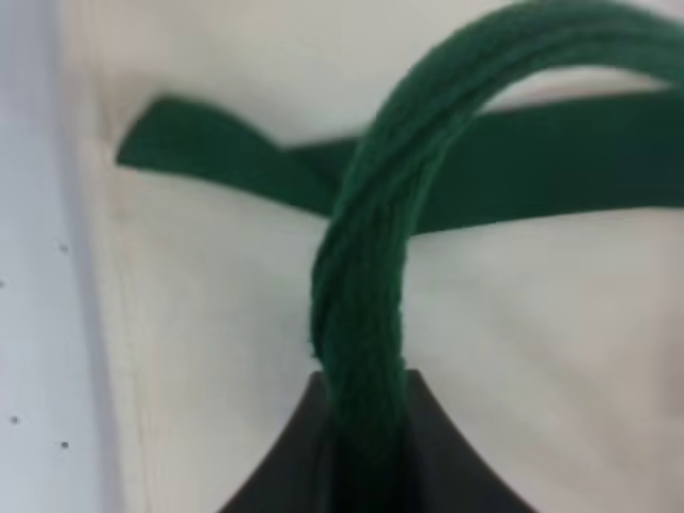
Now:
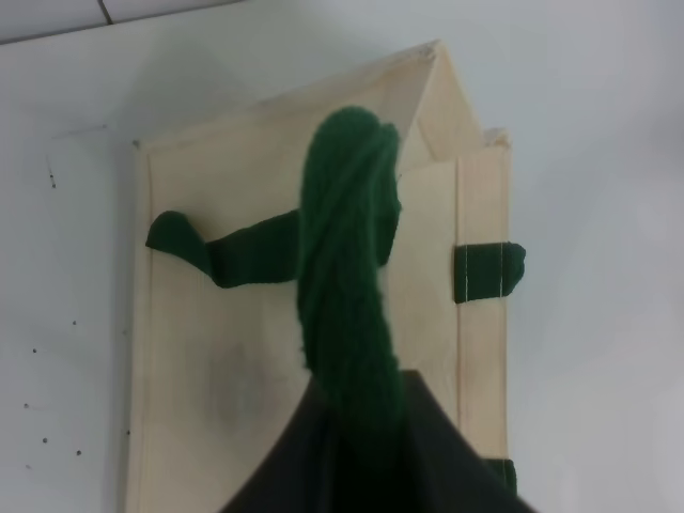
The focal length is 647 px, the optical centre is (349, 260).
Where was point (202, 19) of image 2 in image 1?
out of view
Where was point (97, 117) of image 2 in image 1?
out of view
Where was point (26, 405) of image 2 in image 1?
out of view
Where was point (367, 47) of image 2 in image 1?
out of view
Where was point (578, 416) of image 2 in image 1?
out of view
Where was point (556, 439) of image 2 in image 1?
out of view
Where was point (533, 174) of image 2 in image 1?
out of view
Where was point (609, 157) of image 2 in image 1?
out of view
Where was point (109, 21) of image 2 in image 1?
out of view
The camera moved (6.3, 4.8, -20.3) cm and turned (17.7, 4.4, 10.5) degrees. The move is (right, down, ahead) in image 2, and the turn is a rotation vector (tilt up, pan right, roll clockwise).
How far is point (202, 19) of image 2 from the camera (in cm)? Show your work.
In image 1: out of view, so can't triangulate
Estimated depth ≈ 47.3 cm
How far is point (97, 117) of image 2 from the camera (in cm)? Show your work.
In image 1: out of view, so can't triangulate
Estimated depth ≈ 45.2 cm
